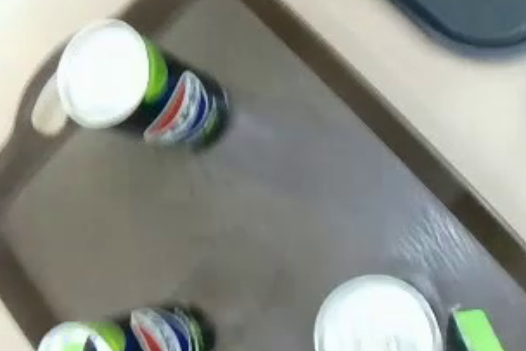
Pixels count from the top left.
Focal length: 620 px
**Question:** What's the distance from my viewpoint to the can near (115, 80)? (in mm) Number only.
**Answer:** 292

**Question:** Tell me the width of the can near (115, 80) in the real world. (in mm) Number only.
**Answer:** 45

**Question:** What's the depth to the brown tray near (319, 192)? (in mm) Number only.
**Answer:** 378

